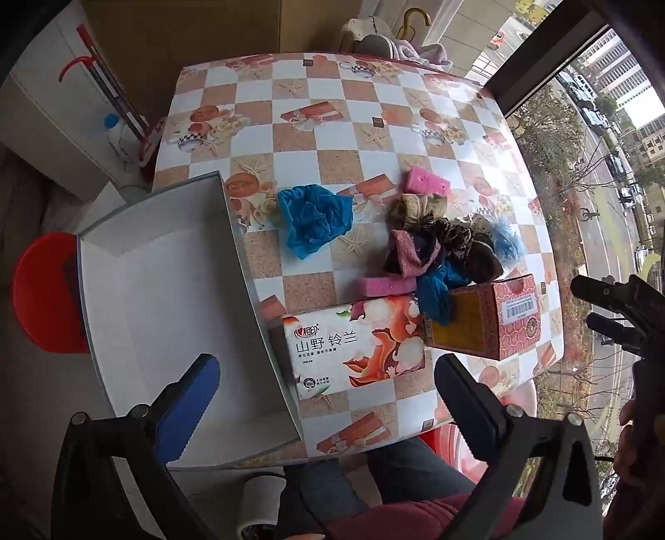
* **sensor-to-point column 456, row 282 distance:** 26.7 centimeters
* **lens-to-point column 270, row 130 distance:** 31.8 centimeters
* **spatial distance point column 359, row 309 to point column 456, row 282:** 12.3 centimeters
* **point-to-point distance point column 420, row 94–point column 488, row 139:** 17.6 centimeters
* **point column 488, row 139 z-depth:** 40.6 centimeters
